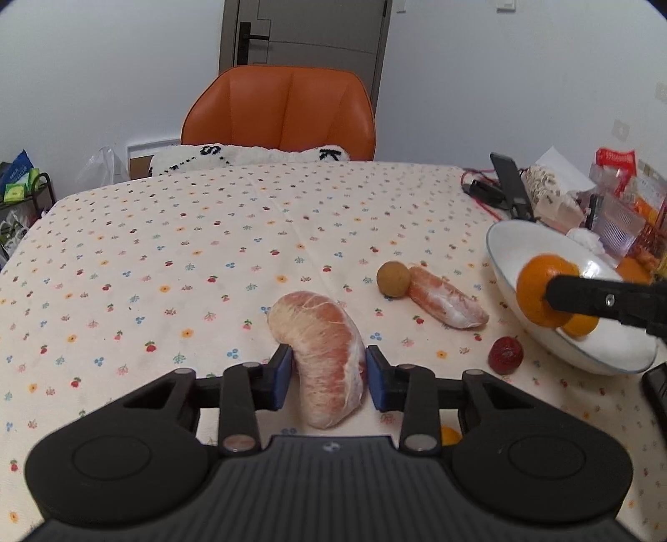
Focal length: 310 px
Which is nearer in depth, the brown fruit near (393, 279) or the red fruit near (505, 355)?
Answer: The red fruit.
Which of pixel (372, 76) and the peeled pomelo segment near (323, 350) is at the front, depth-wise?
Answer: The peeled pomelo segment near (323, 350), I think.
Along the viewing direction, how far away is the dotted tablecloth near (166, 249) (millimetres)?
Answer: The depth is 241 mm.
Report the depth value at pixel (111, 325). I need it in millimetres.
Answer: About 169 mm from the camera.
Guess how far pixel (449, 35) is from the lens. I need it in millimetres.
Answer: Depth: 957 mm.
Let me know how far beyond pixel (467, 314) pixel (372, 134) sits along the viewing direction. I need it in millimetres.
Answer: About 437 mm.
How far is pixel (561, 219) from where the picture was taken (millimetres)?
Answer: Looks like 383 mm.
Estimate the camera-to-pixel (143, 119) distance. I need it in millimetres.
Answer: Maybe 1193 mm.
